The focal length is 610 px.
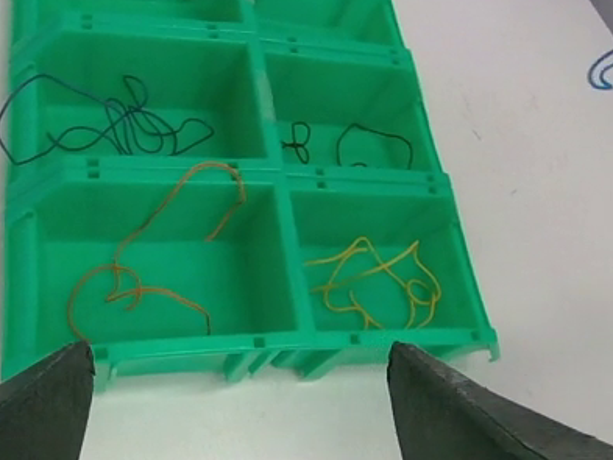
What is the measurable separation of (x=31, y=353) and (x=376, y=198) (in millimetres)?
251

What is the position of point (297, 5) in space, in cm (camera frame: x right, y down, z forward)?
(-1.0, -20.8, 59.0)

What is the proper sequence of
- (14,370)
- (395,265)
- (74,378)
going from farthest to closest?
(395,265) > (14,370) > (74,378)

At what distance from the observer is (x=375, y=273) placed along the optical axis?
0.498 meters

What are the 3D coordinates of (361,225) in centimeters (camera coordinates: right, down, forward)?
(4.0, -0.3, 47.2)

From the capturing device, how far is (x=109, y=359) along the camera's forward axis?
1.020 ft

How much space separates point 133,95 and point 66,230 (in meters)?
0.130

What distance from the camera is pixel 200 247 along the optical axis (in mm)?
448

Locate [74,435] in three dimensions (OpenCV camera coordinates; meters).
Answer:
(-0.051, 0.045, 0.126)

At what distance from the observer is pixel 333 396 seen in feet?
1.421

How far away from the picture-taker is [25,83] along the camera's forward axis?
421mm

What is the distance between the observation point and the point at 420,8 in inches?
27.51

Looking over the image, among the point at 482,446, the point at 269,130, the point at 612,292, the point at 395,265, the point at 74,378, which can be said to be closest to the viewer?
the point at 482,446

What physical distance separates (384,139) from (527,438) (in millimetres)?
500

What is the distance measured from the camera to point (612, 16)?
2.827 feet

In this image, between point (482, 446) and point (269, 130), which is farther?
point (269, 130)

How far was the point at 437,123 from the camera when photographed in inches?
24.28

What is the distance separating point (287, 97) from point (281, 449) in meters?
0.281

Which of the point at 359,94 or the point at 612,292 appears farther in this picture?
the point at 612,292

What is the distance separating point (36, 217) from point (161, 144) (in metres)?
0.128

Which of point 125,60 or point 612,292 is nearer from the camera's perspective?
point 125,60

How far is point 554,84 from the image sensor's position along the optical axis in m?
0.717

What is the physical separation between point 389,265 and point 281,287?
147mm
